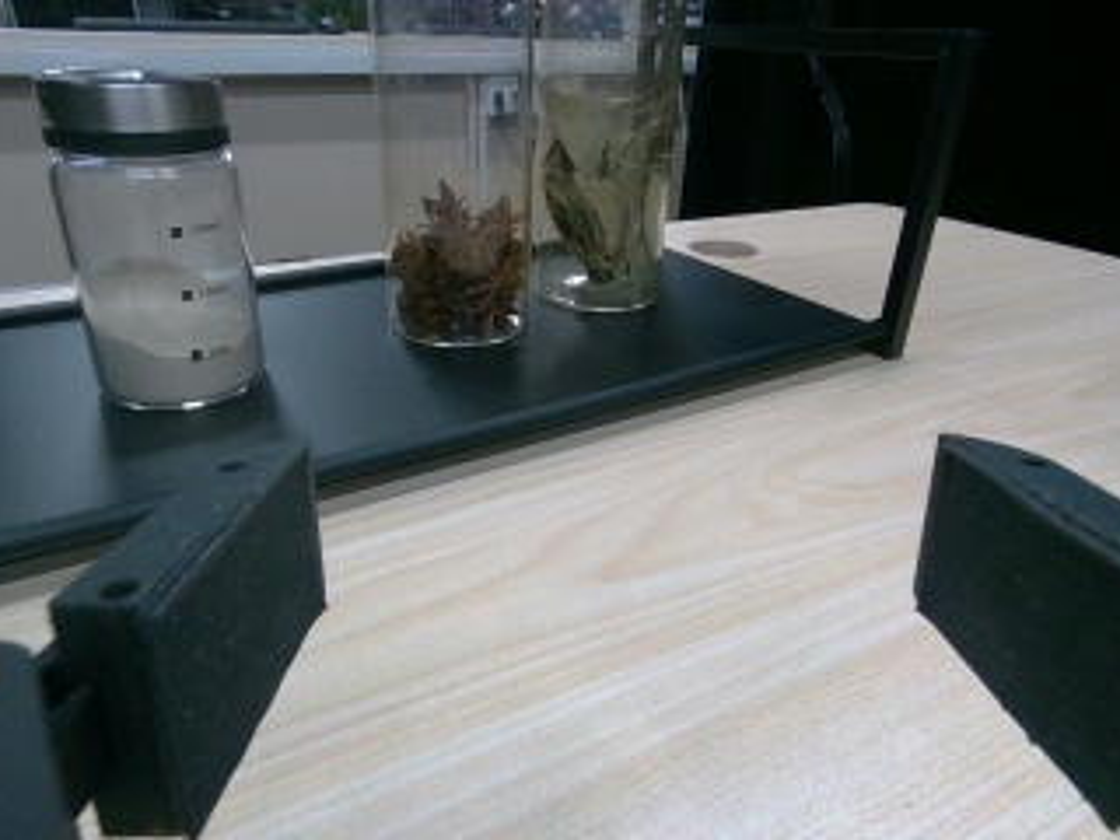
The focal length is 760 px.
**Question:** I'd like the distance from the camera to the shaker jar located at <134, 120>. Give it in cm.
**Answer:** 23 centimeters.

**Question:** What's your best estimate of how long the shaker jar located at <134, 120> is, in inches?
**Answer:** 4 inches.

